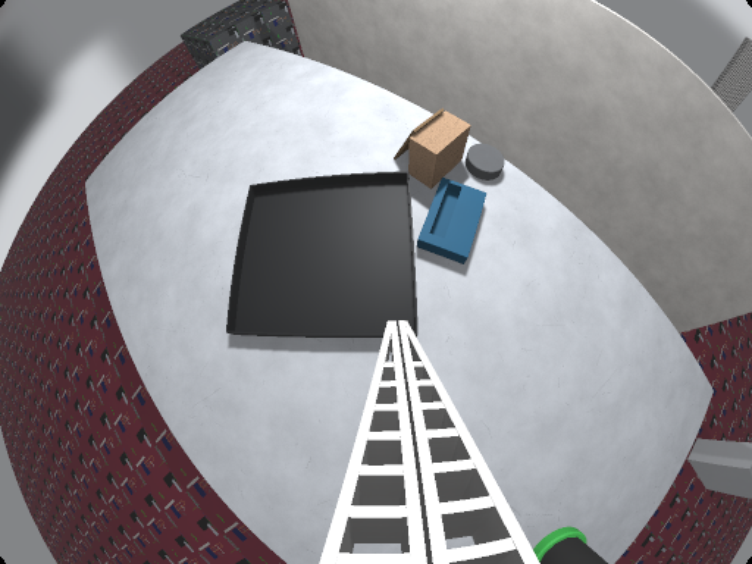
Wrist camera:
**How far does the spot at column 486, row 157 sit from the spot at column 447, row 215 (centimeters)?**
11.8 centimeters

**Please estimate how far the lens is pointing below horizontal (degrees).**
73°

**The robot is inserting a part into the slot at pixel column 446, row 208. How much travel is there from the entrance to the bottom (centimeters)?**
1.8 centimeters

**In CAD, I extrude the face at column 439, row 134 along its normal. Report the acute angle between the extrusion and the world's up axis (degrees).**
0°

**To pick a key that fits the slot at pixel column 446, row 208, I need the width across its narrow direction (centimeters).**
2.0 centimeters

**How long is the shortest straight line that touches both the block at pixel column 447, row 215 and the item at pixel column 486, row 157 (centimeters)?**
3.9 centimeters

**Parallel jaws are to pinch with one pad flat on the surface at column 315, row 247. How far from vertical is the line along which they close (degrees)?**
0°

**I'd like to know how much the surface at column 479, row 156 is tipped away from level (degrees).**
1°

